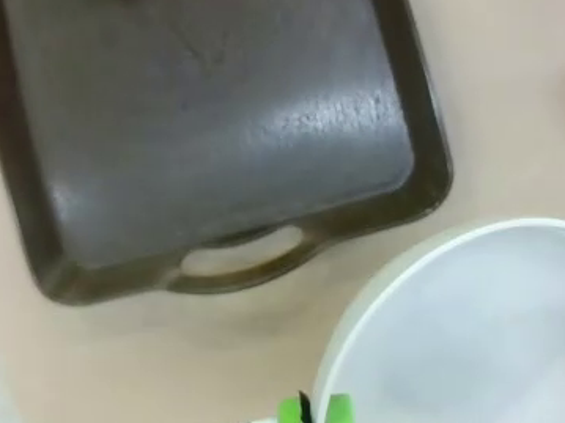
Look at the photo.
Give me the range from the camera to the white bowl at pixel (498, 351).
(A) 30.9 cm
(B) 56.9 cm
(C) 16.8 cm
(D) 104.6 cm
C

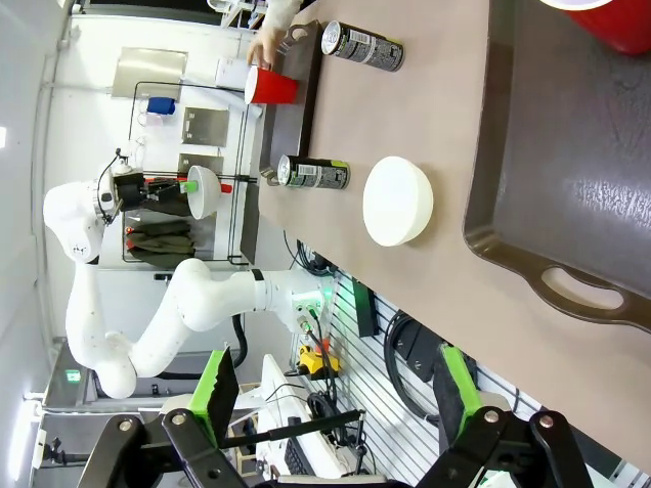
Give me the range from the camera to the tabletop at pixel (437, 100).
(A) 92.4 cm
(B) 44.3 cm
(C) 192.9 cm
B

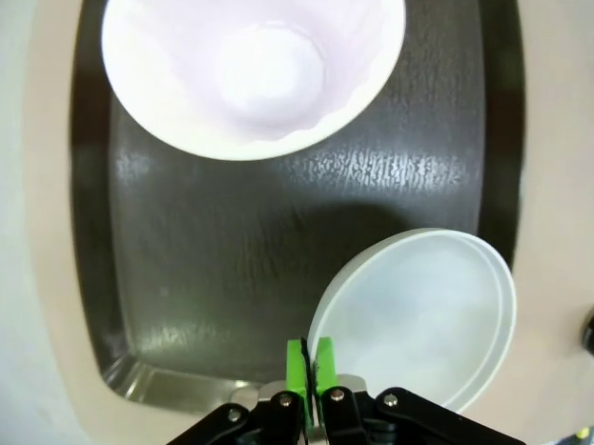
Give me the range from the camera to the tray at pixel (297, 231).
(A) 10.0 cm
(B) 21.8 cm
B

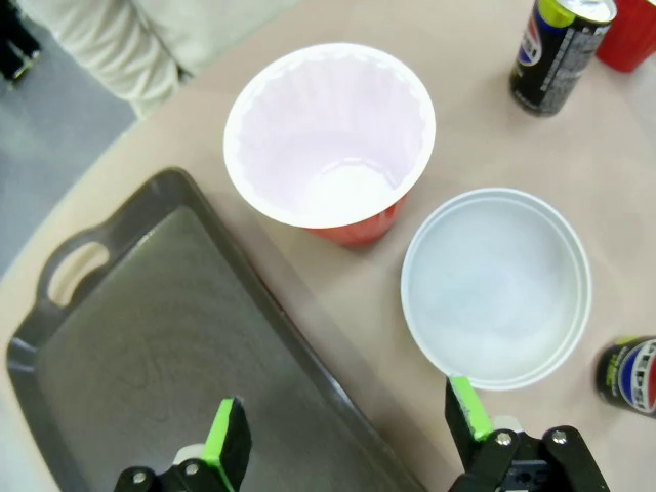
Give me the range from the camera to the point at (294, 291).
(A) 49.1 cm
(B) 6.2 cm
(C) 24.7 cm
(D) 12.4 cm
C

